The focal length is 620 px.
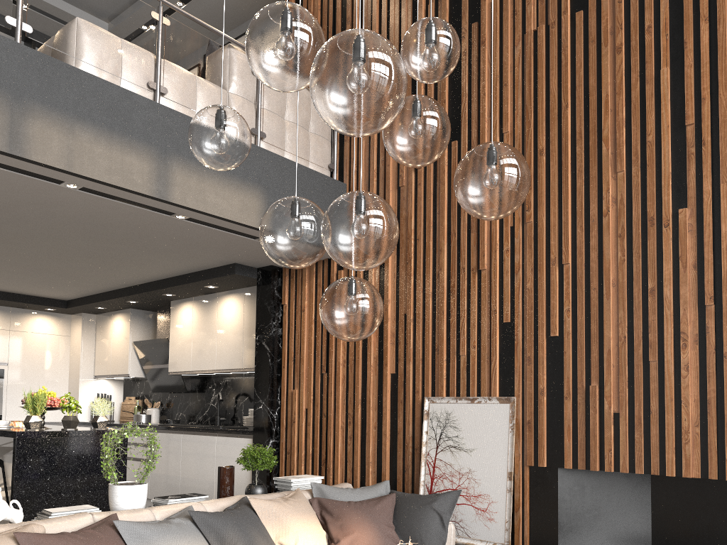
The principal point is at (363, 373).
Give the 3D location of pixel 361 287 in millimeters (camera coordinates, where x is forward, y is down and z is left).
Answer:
(2215, -309, 6)

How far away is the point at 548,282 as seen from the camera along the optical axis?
405 centimetres

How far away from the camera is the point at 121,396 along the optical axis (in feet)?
27.4

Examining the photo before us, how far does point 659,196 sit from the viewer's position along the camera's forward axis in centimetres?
363

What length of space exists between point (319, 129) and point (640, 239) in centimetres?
274

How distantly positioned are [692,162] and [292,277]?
3.28m

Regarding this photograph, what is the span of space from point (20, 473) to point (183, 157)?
105 inches

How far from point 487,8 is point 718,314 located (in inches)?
107

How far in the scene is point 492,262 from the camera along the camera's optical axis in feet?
14.1

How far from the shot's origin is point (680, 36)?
11.8 feet

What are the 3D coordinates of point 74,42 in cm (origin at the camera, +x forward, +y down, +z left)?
(356, -190, 165)

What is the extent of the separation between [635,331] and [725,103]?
1319 millimetres

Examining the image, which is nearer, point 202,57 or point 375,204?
point 375,204

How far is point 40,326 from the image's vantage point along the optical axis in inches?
309

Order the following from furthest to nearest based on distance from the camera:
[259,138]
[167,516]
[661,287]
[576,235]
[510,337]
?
[259,138]
[510,337]
[576,235]
[661,287]
[167,516]

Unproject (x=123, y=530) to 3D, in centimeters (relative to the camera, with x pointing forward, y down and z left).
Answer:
(295, 74, 114)

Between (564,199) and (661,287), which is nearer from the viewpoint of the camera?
(661,287)

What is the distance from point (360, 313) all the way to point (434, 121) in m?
0.68

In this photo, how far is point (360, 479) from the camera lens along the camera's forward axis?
196 inches

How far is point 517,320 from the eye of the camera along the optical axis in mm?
4148

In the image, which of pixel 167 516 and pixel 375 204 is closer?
pixel 375 204

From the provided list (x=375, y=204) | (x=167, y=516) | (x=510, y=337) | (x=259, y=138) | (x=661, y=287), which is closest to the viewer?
(x=375, y=204)

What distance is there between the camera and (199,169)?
13.4 feet
